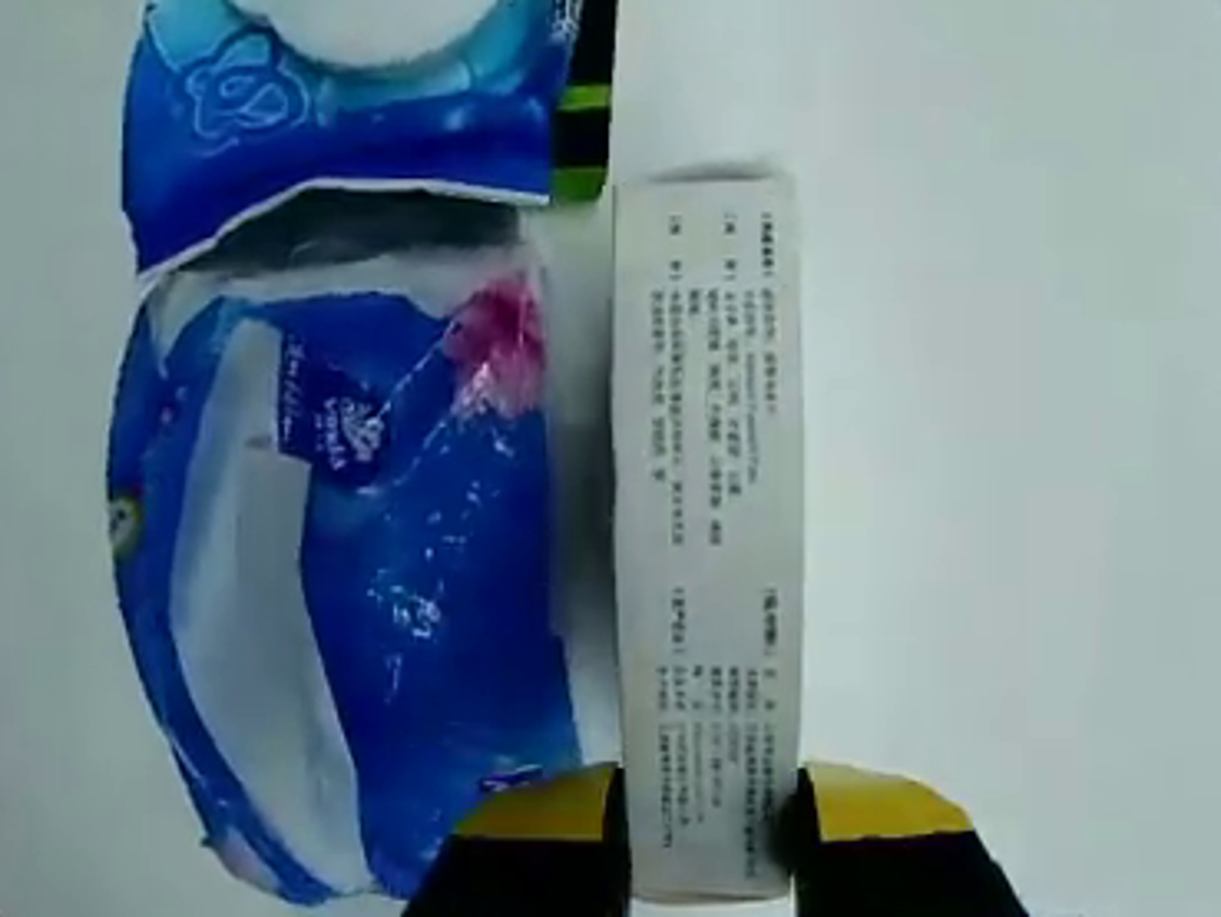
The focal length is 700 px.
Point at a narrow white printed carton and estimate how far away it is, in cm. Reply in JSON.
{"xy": [709, 528], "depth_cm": 10.0}
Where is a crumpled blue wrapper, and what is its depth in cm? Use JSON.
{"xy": [329, 577], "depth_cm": 9.2}
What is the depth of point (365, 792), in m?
0.095
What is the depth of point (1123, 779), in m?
0.202
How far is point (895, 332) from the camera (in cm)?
17.1
